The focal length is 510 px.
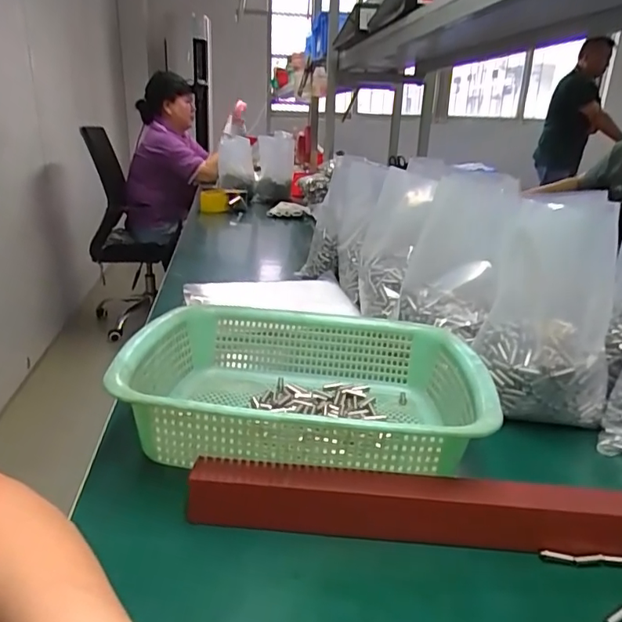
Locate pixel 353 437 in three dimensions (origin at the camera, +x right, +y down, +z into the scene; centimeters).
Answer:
(3.0, 8.9, 36.3)

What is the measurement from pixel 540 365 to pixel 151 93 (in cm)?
207.2

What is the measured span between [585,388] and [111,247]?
2.254 meters

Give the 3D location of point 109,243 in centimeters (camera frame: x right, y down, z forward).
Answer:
(-92.7, -31.1, 235.7)

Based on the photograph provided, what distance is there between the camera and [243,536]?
35.8 centimetres

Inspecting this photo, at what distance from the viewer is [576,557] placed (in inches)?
13.77

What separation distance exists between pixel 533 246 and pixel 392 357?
185mm

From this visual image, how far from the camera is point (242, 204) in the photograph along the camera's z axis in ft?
5.113

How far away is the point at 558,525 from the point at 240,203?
1358mm

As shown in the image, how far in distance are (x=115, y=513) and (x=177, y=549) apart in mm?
54

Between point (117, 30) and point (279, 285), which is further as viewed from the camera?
point (117, 30)

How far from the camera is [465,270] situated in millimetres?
596

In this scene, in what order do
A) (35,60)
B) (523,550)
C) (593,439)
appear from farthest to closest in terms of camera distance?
(35,60), (593,439), (523,550)

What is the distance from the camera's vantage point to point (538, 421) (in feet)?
1.678

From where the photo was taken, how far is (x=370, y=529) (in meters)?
0.355

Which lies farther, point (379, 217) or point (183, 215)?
point (183, 215)

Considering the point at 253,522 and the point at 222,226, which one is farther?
the point at 222,226

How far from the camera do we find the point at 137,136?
223.4 centimetres

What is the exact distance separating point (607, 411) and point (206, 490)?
0.400 meters

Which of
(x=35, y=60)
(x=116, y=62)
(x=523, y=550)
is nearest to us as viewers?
(x=523, y=550)

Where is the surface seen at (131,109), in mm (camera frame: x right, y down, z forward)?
(-789, -885, 2252)

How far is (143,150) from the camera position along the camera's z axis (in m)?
2.184

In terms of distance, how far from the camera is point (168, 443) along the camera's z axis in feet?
1.240
